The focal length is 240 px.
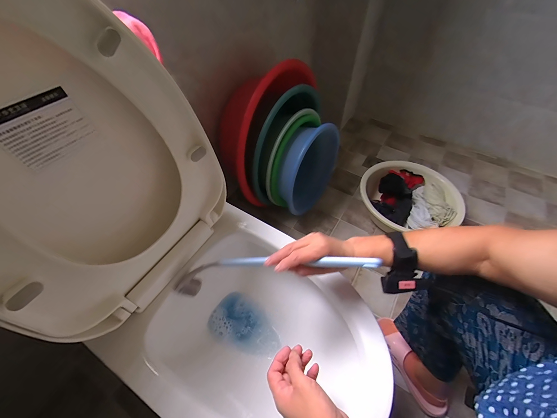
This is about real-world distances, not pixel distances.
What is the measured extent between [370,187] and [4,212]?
112.0 cm

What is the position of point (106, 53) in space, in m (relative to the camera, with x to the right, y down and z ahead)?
(-0.211, -0.191, 0.300)

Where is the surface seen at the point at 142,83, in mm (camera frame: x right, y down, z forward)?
(-190, -175, 342)

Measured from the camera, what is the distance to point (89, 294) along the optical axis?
35.9 cm

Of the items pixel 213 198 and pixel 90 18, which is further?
pixel 213 198

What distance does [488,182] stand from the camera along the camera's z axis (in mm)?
1187

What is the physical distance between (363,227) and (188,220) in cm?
78.4

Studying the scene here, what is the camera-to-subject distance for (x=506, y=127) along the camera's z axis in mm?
1169

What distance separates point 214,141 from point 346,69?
82.7 cm

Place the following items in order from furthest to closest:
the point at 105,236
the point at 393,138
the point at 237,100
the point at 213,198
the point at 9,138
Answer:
the point at 393,138 → the point at 237,100 → the point at 213,198 → the point at 105,236 → the point at 9,138

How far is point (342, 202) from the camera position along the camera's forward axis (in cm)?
111.7

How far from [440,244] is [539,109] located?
1252mm

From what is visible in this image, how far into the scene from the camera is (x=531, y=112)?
1.095 meters

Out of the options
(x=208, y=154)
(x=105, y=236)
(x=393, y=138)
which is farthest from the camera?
(x=393, y=138)

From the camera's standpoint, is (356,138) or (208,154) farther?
(356,138)

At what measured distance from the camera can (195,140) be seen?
1.429 feet

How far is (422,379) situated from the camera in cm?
63.9

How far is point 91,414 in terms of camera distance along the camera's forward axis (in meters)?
0.694

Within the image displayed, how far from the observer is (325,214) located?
3.553 ft

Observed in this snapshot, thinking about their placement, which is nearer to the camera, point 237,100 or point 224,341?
point 224,341

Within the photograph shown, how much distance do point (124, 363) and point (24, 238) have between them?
0.254m

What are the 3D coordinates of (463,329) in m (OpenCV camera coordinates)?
(0.327, 0.213, 0.432)

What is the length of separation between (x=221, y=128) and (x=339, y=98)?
794 mm
